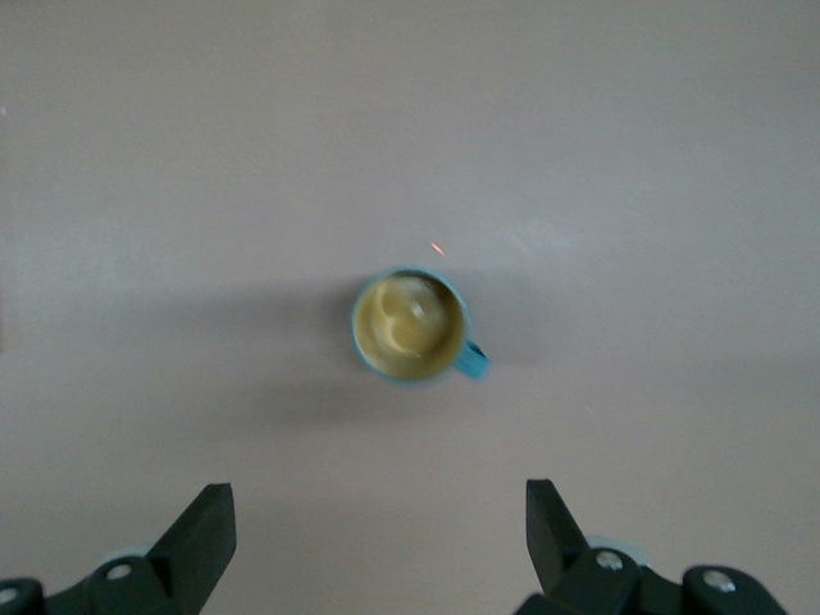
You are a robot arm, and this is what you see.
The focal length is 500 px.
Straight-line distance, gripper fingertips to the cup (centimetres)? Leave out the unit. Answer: 26.1
